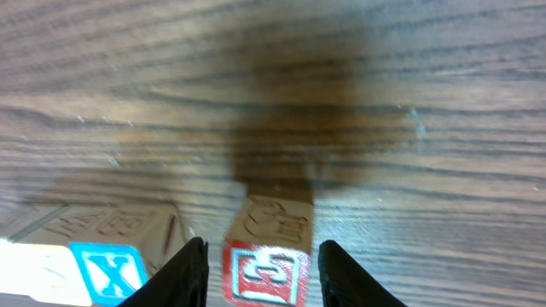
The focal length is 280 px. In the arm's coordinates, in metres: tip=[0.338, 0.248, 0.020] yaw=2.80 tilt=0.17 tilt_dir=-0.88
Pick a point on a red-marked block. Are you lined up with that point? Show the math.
Red-marked block: pixel (266, 255)
Where the gripper would land: (270, 253)
Offset right in the image ≈ 0.000 m
Offset up in the image ≈ 0.003 m
Image right, in the arm's axes = (cos(yaw), sin(yaw)) = (cos(2.80), sin(2.80)) = (-0.942, 0.335)
Image up, in the arm's axes = (-sin(yaw), cos(yaw)) = (-0.335, -0.942)
Move = offset right × image right + offset up × image up = 0.000 × (-0.942, 0.335) + 0.003 × (-0.335, -0.942) = (-0.001, -0.003) m
Target = tip + move = (0.338, 0.248) + (-0.001, -0.003) = (0.337, 0.245) m
Distance to move = √((-0.001)² + (-0.003)²) = 0.003 m
Lined up (within 0.02 m)? 0.003 < 0.02, so yes
